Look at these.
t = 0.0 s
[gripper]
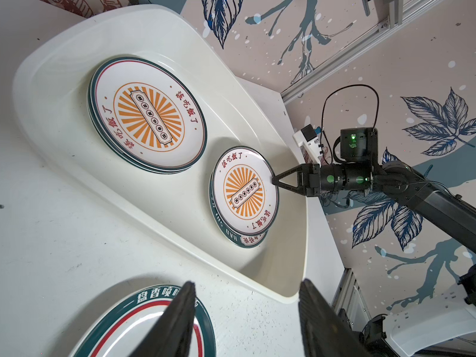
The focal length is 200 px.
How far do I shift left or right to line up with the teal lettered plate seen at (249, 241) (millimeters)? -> Right by 10 mm
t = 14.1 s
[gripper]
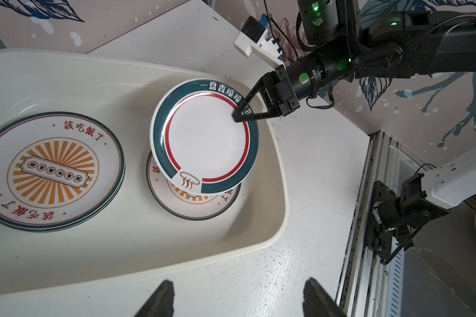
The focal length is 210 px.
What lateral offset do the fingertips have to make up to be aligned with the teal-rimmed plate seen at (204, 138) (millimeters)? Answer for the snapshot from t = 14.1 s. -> Left by 53 mm
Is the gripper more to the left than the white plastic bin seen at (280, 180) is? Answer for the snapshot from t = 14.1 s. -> Yes
